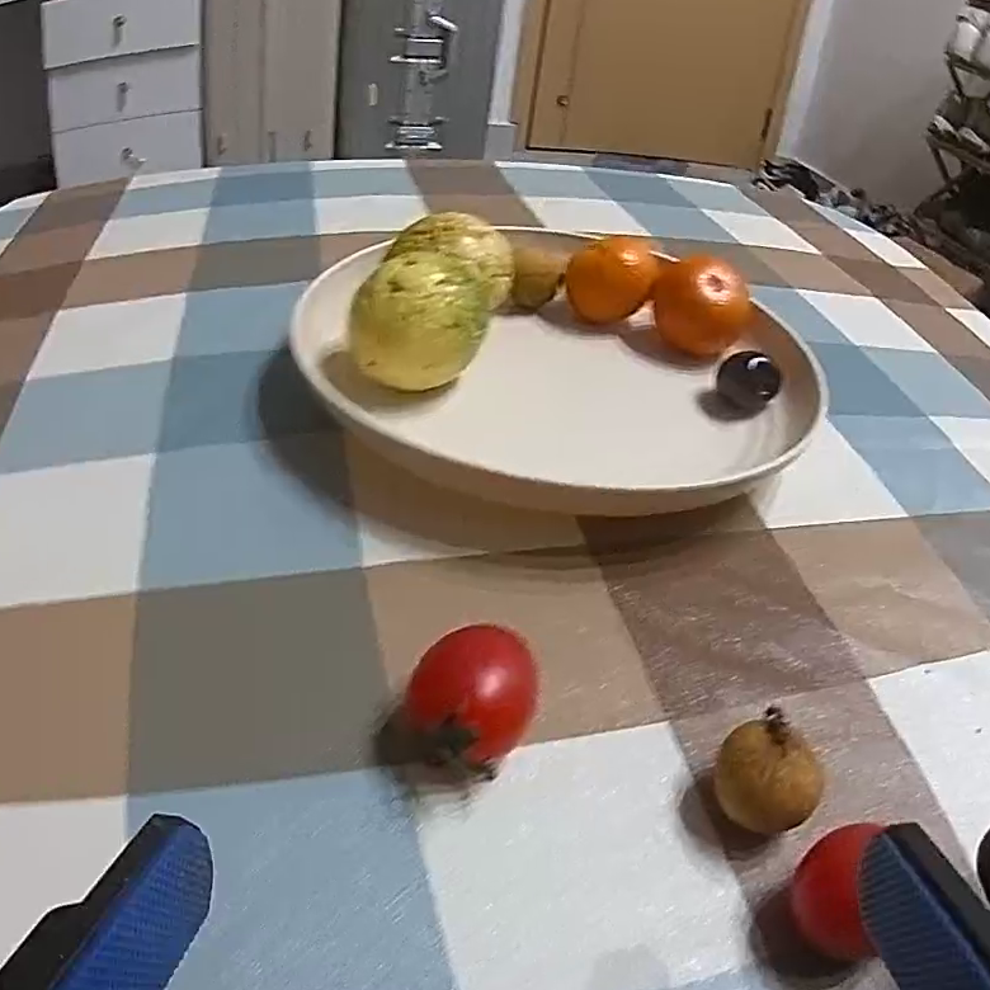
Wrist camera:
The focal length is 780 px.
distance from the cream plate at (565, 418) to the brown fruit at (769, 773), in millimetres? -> ~159 millimetres
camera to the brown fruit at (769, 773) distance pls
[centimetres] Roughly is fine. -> ~16 centimetres
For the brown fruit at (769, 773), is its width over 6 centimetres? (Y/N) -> N
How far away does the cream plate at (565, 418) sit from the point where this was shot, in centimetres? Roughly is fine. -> ~28 centimetres
